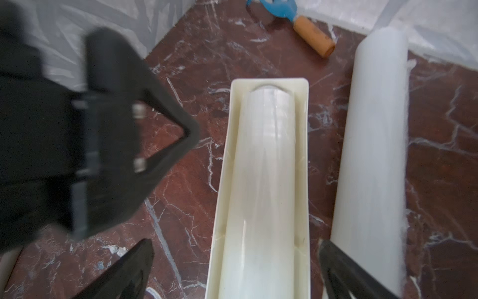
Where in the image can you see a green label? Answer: I can't tell, because I don't see any green label.
